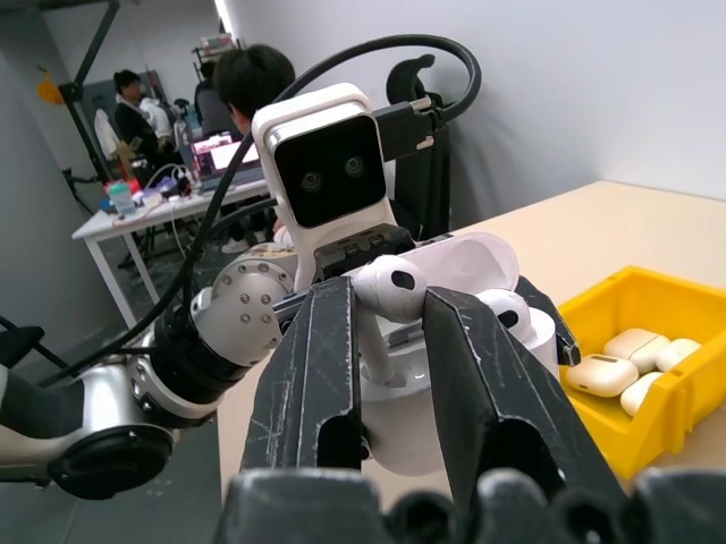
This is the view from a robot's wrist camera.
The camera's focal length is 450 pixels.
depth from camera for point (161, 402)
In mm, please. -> About 270 millimeters.
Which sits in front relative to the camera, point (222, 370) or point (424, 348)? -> Point (424, 348).
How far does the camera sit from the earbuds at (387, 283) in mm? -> About 97 millimeters.
